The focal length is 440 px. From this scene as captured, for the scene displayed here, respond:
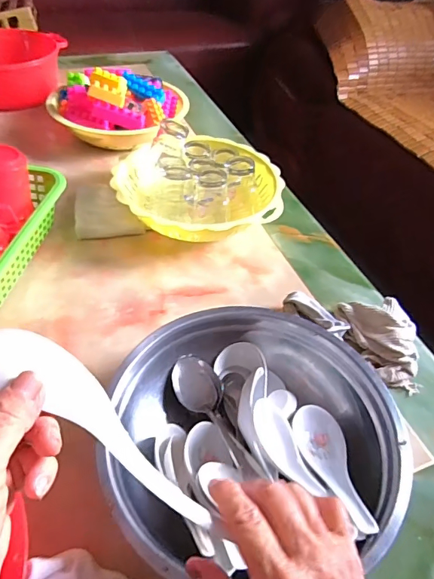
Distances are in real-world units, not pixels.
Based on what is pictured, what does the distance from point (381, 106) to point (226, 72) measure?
1.986ft

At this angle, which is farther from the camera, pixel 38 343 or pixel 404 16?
pixel 404 16

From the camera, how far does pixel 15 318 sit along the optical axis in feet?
1.67

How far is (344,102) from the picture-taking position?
1.18m

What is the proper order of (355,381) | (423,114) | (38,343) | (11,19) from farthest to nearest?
1. (11,19)
2. (423,114)
3. (355,381)
4. (38,343)

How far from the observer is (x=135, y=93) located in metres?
0.81

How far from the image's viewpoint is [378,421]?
0.41m

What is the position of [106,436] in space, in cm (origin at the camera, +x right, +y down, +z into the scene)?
(-6.3, 8.3, 24.9)

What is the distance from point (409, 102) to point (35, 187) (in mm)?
1023

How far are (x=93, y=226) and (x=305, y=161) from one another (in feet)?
2.91

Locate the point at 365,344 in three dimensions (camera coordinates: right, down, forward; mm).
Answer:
(173, 65, 513)

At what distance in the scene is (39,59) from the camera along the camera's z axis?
2.901 feet

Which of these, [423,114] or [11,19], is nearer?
[423,114]

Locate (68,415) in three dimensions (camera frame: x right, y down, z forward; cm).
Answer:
(-8.1, 6.9, 24.0)

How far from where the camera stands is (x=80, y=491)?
40.8 cm

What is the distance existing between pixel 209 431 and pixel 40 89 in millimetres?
829

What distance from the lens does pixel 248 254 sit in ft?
2.08

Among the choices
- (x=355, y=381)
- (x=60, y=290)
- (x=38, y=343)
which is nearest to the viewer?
(x=38, y=343)

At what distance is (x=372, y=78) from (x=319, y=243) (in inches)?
31.96

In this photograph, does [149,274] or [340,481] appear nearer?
[340,481]

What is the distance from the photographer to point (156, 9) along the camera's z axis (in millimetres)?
1560

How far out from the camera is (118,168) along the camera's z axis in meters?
0.64

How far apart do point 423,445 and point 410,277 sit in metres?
0.74
